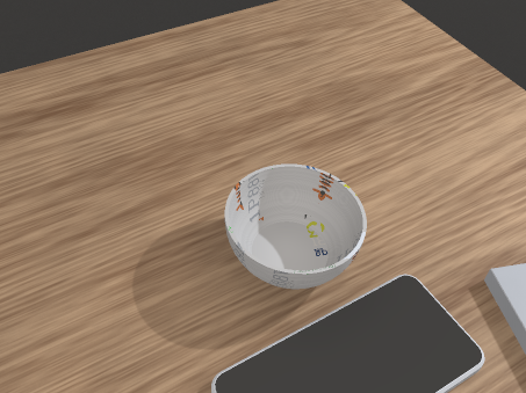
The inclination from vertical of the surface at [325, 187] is 11 degrees.
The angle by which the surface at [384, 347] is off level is 0 degrees.
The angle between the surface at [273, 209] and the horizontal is 53 degrees.
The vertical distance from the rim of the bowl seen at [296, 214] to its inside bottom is 37 mm.
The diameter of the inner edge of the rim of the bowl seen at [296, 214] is 82 mm.
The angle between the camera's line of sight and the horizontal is 48 degrees.
